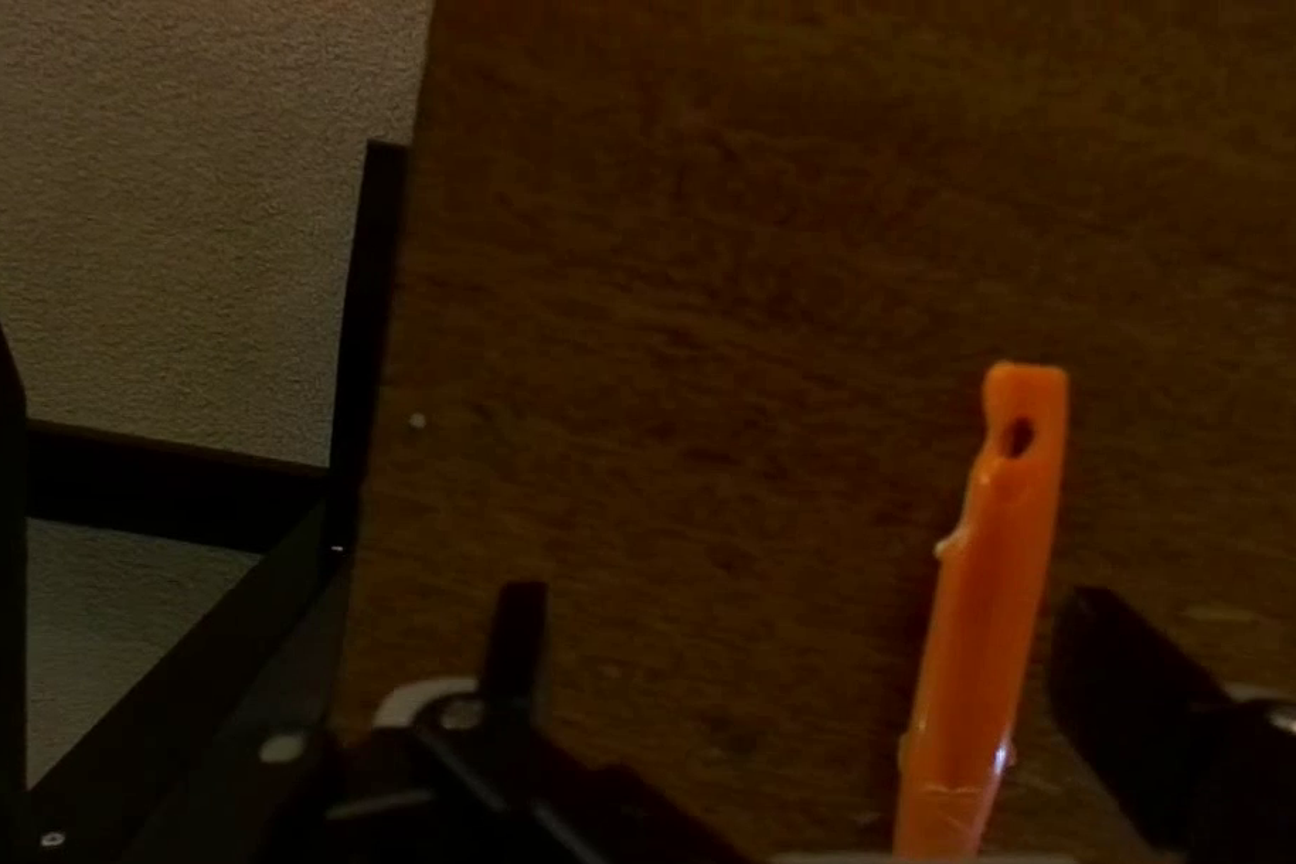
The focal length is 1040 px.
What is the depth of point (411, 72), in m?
0.846
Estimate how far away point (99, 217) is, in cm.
87.8
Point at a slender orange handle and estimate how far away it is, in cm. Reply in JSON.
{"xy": [997, 547], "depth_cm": 17.7}
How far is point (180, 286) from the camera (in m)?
0.895
